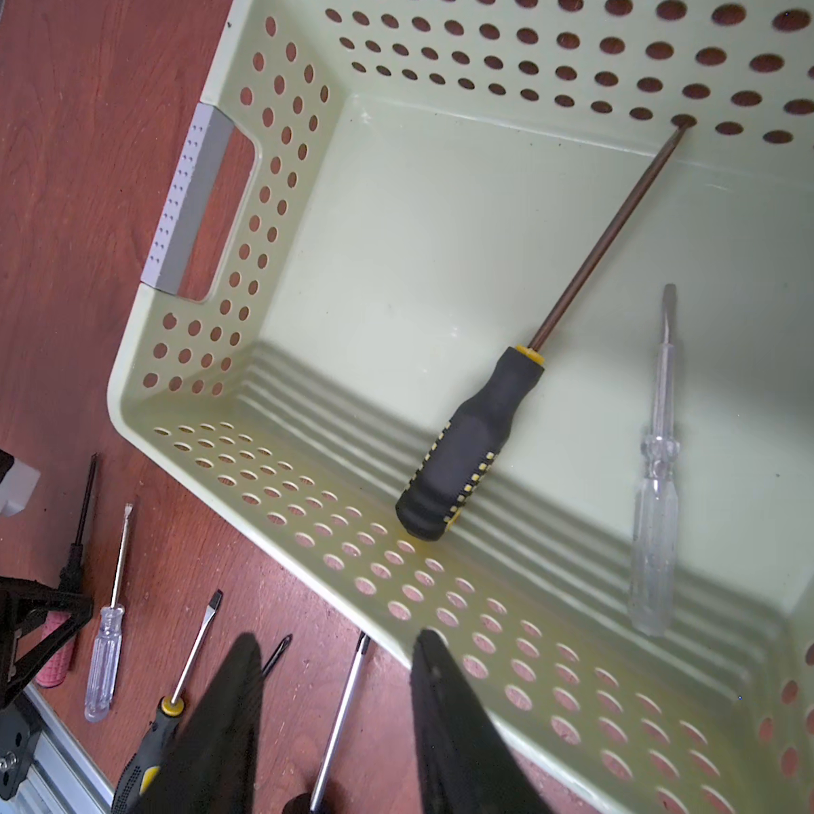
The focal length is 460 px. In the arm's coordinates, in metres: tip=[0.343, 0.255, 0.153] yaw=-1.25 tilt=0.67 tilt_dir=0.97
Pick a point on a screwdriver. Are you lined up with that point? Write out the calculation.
Screwdriver: at (468, 445)
Where the gripper would land if lowered vertically: (471, 530)
Offset right in the picture ≈ 0.004 m
Offset up in the picture ≈ 0.039 m
Picture right, in the arm's axes = (cos(yaw), sin(yaw)) = (cos(-1.25), sin(-1.25)) = (0.315, -0.949)
Picture up, in the arm's axes = (-sin(yaw), cos(yaw)) = (0.949, 0.315)
Move = offset right * picture right + offset up * picture up = 0.004 * (0.315, -0.949) + 0.039 * (0.949, 0.315) = (0.038, 0.008) m
New position = tip + move = (0.343, 0.255) + (0.038, 0.008) = (0.381, 0.263) m
Length of the move = sqrt(0.038^2 + 0.008^2) = 0.039 m
Lined up (within 0.02 m)? 0.039 >= 0.02, so no
